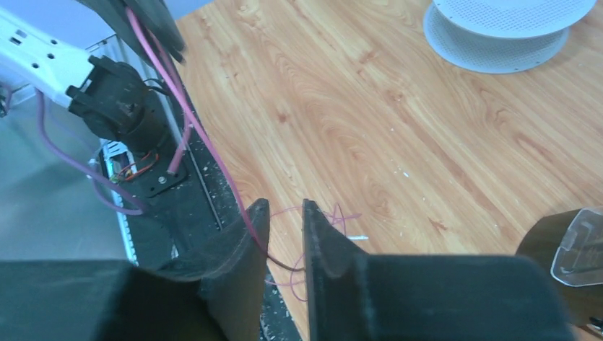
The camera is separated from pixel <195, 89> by 52.9 cm.
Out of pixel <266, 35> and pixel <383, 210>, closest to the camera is pixel <383, 210>.
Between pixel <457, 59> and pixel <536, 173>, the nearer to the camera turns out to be pixel <536, 173>.
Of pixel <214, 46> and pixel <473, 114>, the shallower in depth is pixel <473, 114>.
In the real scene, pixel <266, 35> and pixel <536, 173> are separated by 46.1 cm, point to point.
